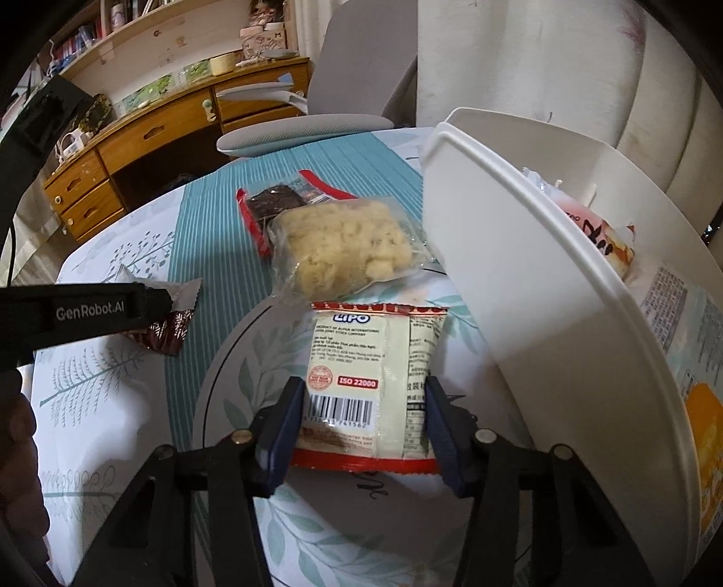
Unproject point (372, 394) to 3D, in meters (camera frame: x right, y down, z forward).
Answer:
(0.004, 0.035, 0.111)

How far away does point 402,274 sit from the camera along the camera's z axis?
0.148 metres

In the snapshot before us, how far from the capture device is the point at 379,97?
377 millimetres

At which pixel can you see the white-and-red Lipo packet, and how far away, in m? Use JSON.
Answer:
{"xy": [375, 361], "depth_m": 0.118}

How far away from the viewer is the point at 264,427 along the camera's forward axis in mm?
81

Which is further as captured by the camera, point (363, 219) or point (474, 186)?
point (363, 219)

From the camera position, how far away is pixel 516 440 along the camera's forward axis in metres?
0.111

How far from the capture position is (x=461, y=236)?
0.127 meters

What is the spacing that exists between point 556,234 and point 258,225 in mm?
174

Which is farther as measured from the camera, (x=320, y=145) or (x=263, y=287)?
(x=320, y=145)

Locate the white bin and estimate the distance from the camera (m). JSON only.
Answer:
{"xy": [533, 289], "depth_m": 0.087}

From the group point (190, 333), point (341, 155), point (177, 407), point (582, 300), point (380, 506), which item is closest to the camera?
point (582, 300)

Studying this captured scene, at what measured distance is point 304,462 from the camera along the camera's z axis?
10.0cm

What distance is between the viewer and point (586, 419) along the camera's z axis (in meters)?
0.069

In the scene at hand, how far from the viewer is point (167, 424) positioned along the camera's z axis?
11.3 centimetres

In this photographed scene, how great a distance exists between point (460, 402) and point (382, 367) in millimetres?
45

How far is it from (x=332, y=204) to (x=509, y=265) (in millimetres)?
111

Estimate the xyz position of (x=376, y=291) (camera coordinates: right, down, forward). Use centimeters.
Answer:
(0.8, -1.1, 16.0)

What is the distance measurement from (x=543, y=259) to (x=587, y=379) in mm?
44
